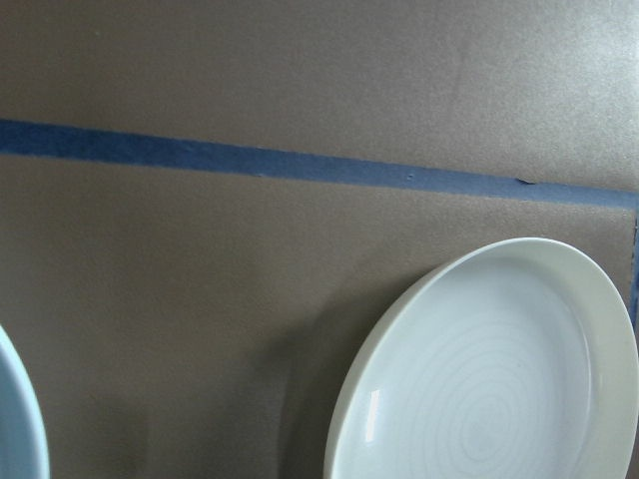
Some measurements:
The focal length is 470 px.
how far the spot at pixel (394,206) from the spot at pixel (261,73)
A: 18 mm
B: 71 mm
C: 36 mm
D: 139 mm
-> B
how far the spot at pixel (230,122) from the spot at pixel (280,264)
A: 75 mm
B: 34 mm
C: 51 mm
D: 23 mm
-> C
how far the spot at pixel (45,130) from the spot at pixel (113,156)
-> 18 mm
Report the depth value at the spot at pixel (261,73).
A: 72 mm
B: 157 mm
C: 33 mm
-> B
